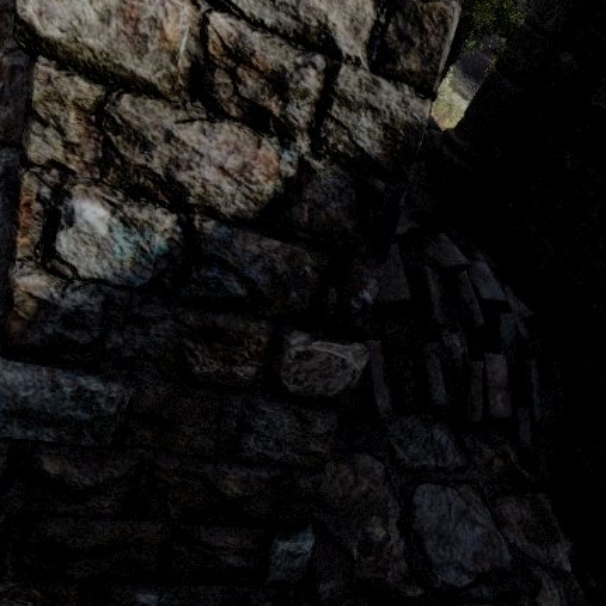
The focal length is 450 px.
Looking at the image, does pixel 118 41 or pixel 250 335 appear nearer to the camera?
pixel 118 41

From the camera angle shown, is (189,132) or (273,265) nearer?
(189,132)

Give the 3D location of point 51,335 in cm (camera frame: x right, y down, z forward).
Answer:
(-89, 13, 175)

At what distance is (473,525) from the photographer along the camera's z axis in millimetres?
3451

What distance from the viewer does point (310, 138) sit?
5.61 ft

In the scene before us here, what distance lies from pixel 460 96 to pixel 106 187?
22.5 m

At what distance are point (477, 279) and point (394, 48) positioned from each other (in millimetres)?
3997

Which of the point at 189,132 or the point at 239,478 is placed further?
the point at 239,478

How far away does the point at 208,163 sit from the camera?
5.53 ft

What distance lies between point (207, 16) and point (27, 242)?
3.13 feet

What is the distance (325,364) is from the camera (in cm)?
188

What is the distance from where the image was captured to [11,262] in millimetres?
1708

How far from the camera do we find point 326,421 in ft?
6.46

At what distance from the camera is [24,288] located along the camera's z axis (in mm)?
1702

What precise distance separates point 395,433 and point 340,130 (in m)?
2.91

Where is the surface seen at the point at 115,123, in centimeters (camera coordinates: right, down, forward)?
(-60, -58, 163)

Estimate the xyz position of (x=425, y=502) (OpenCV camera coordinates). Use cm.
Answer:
(100, 164, 344)

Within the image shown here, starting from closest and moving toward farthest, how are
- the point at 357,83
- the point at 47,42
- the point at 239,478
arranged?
the point at 47,42, the point at 357,83, the point at 239,478

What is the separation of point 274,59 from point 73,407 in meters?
1.44

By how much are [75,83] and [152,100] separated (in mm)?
224

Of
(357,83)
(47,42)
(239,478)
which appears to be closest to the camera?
(47,42)

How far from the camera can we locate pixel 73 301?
1731 millimetres

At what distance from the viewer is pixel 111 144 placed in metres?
1.64
